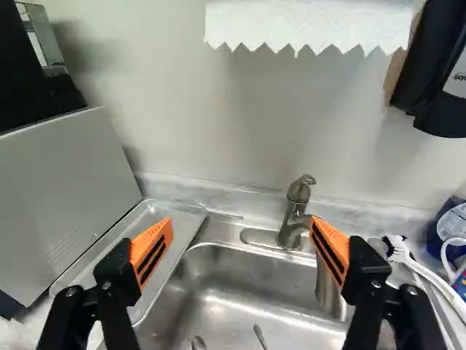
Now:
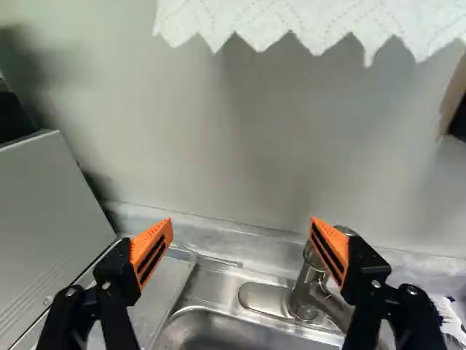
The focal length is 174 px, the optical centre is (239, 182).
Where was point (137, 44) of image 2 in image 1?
[166, 40]
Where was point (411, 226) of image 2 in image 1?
[370, 180]
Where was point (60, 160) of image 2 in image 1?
[105, 129]
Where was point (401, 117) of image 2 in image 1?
[355, 93]
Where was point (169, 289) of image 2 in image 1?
[186, 232]
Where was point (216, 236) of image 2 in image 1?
[222, 195]
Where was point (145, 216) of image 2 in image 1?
[165, 181]
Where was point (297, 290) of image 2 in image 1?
[283, 228]
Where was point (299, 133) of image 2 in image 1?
[285, 107]
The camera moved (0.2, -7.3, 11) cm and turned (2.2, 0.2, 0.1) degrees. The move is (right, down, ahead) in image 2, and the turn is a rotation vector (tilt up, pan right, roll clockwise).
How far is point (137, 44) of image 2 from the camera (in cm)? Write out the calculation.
Match in image 1: (166, 40)
Lens distortion: small
Corrected for the turn = (166, 40) rotated by (-2.2, -0.2, -0.1) degrees = (167, 51)
Parallax in x = 167 - 137 = 30 px
Pixels from centre = 167 - 239 = -72 px
Depth = (focal length × move right - pixels from centre × move ahead) / parallax = (174 × 0.2 - (-72) × 11) / 30 = (34.8 - (-792)) / 30 = 826.8 / 30 = 27.6 cm
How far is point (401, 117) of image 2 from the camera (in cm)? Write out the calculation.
Match in image 1: (355, 93)
Lens distortion: small
Corrected for the turn = (355, 93) rotated by (-2.2, -0.2, -0.1) degrees = (352, 101)
Parallax in x = 352 - 401 = -49 px
Pixels from centre = 352 - 239 = 113 px
Depth = (focal length × move right - pixels from centre × move ahead) / parallax = (174 × 0.2 - 113 × 11) / (-49) = (34.8 - 1243) / (-49) = -1208.2 / (-49) = 24.7 cm
